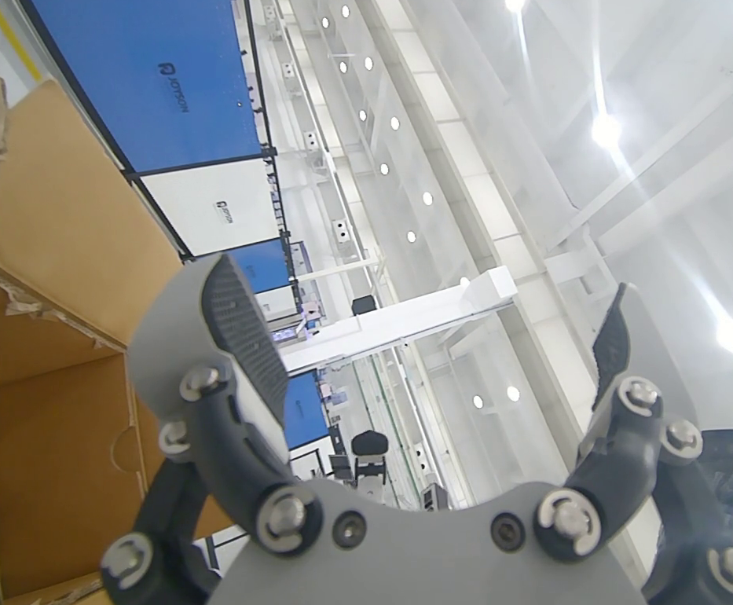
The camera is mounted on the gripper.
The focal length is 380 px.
Operator: Which is closer to the camera if you compare the point at (568, 120) and the box @ (56, 323)?
Robot: The box @ (56, 323)
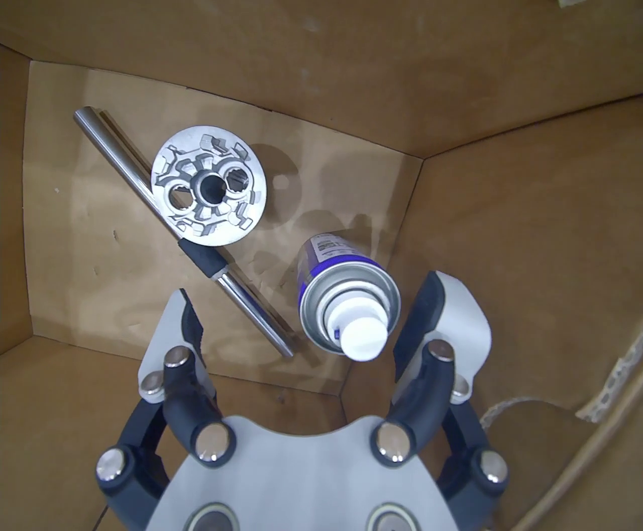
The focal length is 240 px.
Operator: Which is closer to the camera if you compare the steel rod @ (246, 302) and the spray can @ (346, 296)?
Robot: The spray can
